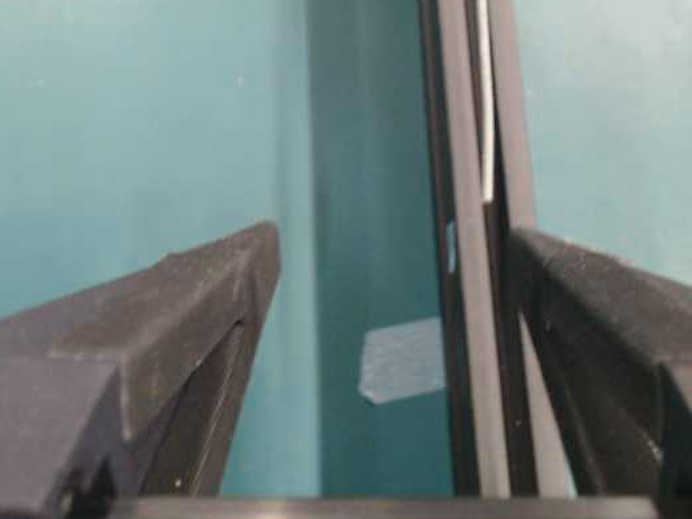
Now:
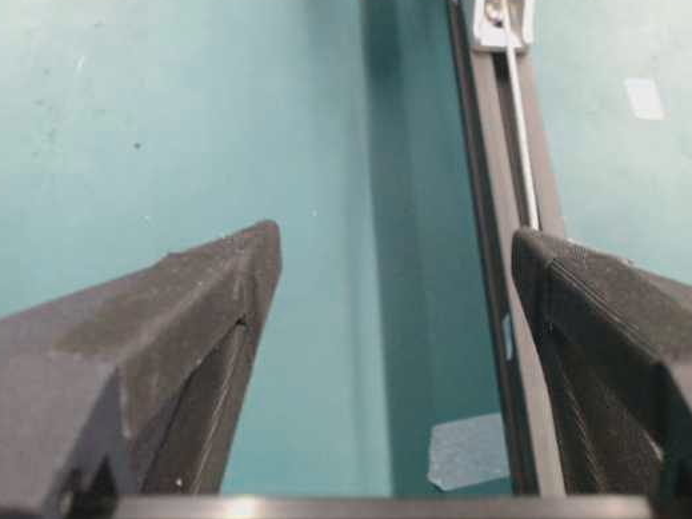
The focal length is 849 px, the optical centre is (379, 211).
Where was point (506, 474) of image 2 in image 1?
[442, 386]
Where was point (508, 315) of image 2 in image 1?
[453, 222]
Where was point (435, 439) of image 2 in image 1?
[368, 347]
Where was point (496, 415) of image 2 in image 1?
[435, 320]
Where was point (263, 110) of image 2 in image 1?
out of view
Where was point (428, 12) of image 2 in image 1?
out of view
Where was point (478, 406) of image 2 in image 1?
[416, 310]
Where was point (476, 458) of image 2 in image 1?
[413, 367]
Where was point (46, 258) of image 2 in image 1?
out of view
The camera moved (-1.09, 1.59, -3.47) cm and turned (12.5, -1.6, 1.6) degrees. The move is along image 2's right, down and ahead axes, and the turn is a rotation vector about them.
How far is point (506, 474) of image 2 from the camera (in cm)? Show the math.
Same point in image 1: (442, 386)
Lens distortion: small
Corrected for the turn = (442, 386) rotated by (-12.5, 1.6, -1.6) degrees = (479, 590)
Parallax in y = 590 - 474 = 116 px
Pixels from centre = 590 - 211 = 379 px
Depth = (focal length · move down - pixels from centre · move ahead) / parallax = (849 · 1.59 - 379 · (-3.47)) / 116 = (1349.91 - (-1315.13)) / 116 = 2665.04 / 116 = 23.0 cm
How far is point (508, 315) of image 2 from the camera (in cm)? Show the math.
Same point in image 1: (453, 222)
Lens distortion: small
Corrected for the turn = (453, 222) rotated by (-12.5, 1.6, -1.6) degrees = (482, 409)
Parallax in y = 409 - 315 = 94 px
Pixels from centre = 409 - 211 = 198 px
Depth = (focal length · move down - pixels from centre · move ahead) / parallax = (849 · 1.59 - 198 · (-3.47)) / 94 = (1349.91 - (-687.06)) / 94 = 2036.97 / 94 = 21.7 cm
